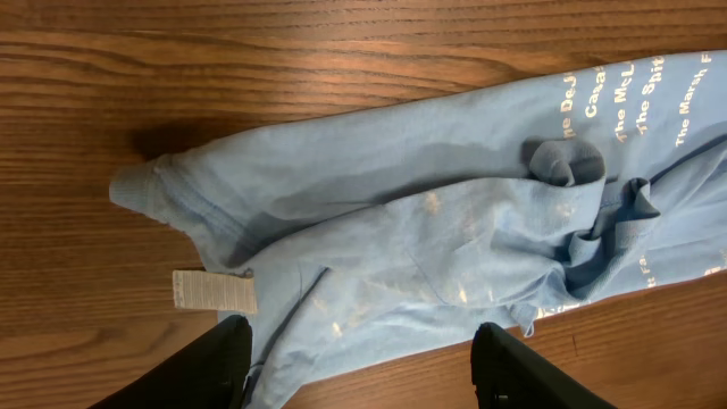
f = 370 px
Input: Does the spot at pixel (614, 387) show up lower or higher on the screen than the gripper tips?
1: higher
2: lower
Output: 2
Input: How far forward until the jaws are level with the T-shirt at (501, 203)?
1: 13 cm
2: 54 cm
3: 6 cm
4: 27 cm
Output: 1
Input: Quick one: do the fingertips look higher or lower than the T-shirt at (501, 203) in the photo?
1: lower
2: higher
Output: 1
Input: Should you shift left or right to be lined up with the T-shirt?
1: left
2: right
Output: 2
